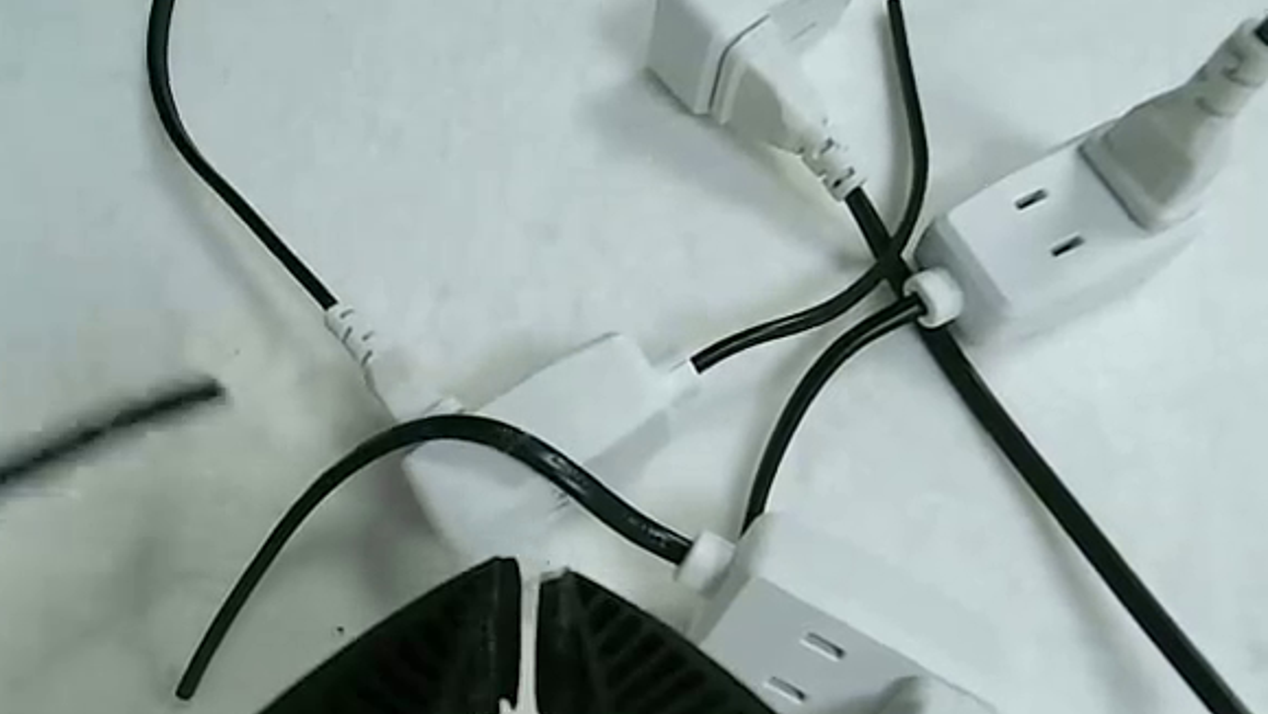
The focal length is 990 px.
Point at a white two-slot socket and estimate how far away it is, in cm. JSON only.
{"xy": [1041, 248], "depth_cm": 19.5}
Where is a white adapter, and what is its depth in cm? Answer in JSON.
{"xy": [846, 647], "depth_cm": 16.1}
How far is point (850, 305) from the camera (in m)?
0.214
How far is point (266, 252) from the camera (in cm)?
23.5
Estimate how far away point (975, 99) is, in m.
0.232
